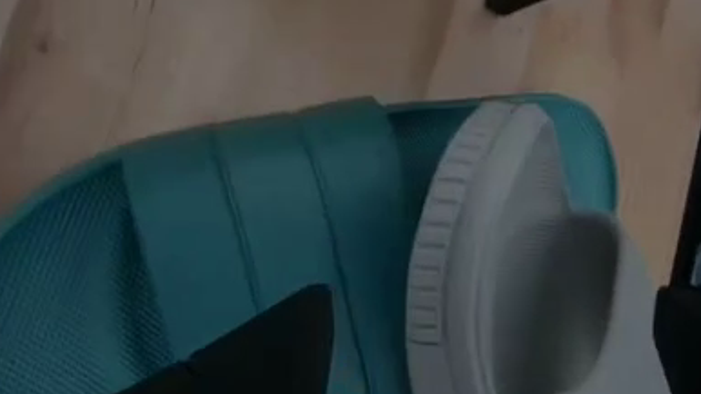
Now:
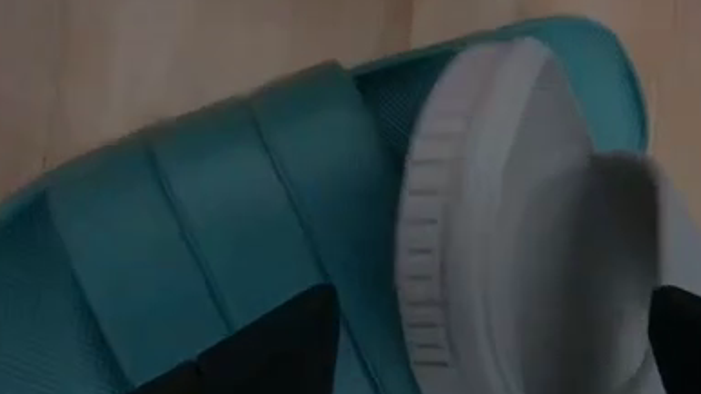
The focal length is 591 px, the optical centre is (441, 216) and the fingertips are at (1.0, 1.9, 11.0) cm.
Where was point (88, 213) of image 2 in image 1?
[154, 185]
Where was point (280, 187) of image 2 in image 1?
[316, 190]
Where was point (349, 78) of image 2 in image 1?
[384, 113]
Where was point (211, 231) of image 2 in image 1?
[255, 217]
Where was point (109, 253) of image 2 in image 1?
[167, 220]
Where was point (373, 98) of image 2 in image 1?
[400, 133]
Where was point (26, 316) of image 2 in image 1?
[76, 267]
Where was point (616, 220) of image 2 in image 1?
[581, 262]
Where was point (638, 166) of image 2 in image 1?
[605, 226]
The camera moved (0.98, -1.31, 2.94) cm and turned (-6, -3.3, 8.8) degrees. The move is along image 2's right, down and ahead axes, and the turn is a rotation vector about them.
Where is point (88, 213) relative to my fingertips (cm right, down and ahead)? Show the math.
Same point in image 1: (154, 185)
Lens distortion: small
With the camera's turn undone = (154, 185) rotated by (6, 3.3, -8.8) degrees = (187, 165)
Shift in x = 187 − 88 = 99 px
Pixels from centre = 187 − 441 = -254 px
Depth = (focal length × move right − pixels from centre × move ahead) / shift = (591 × 0.98 − (-254) × 2.94) / 99 = (579.18 − (-746.76)) / 99 = 1325.94 / 99 = 13.4 cm
Right of the camera = (x − centre x) × depth / focal length = (88 − 441) × 13.4 / 591 = -8.0 cm
Down from the camera = (y − centre y) × depth / focal length = (213 − 216) × 13.4 / 591 = -0.1 cm
Offset = (right, down, depth) − fingertips = (-8.0, -0.1, 13.4) − (1.0, 1.9, 11.0) = (-9.0, -2.0, 2.4) cm
Between the fingers? no
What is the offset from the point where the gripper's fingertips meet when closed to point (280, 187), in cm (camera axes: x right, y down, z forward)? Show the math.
Same point in image 1: (316, 190)
Lens distortion: small
With the camera's turn undone = (316, 190) rotated by (6, 3.3, -8.8) degrees = (343, 145)
Shift in x = 343 − 280 = 63 px
Pixels from centre = 343 − 441 = -98 px
Depth = (focal length × move right − pixels from centre × move ahead) / shift = (591 × 0.98 − (-98) × 2.94) / 63 = (579.18 − (-288.12)) / 63 = 867.3 / 63 = 13.8 cm
Right of the camera = (x − centre x) × depth / focal length = (280 − 441) × 13.8 / 591 = -3.8 cm
Down from the camera = (y − centre y) × depth / focal length = (187 − 216) × 13.8 / 591 = -0.7 cm
Offset = (right, down, depth) − fingertips = (-3.8, -0.7, 13.8) − (1.0, 1.9, 11.0) = (-4.8, -2.6, 2.8) cm
Between the fingers? no
